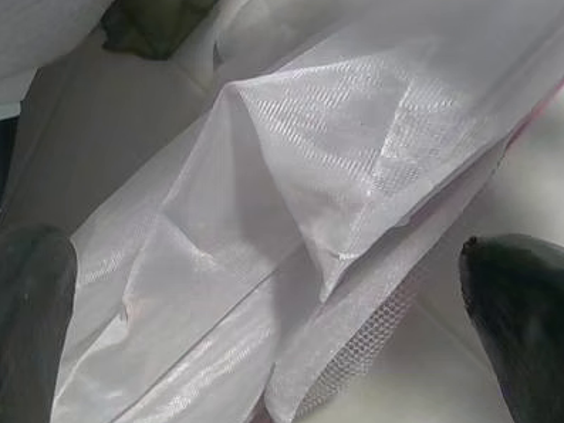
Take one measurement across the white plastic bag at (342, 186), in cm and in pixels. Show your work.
Physical size ≈ 15.0 cm
Opposite edges: (220, 94), (428, 251)
Size in pixels = √((428 - 220)² + (251 - 94)²) = 261 px
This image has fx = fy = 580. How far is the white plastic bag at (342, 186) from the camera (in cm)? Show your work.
Distance = focal length × physical size / size in pixels = 580 × 15.0 / 261 = 33.3 cm
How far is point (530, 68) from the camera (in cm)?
27.2
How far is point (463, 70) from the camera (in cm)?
26.8
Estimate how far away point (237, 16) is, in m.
0.43
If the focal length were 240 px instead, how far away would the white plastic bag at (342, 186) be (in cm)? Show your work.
Distance = focal length × physical size / size in pixels = 240 × 15.0 / 261 = 13.8 cm
